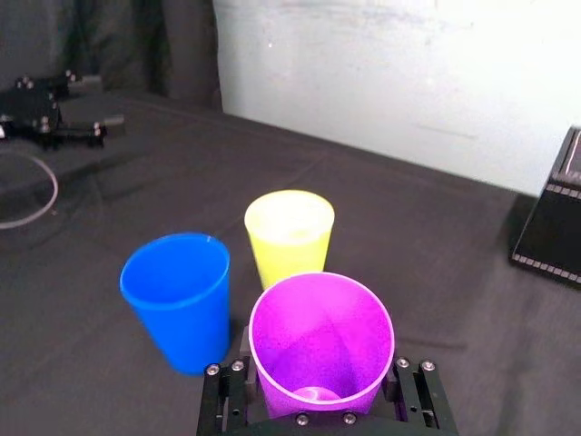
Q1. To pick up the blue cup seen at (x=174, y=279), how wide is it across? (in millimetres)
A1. Approximately 56 millimetres.

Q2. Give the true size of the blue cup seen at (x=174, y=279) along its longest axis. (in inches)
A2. close to 3.6 inches

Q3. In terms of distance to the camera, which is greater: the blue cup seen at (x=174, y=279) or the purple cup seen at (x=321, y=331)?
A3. The blue cup, it's more distant.

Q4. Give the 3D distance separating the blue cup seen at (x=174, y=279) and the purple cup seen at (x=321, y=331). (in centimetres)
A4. Around 12.3 centimetres, point to point.

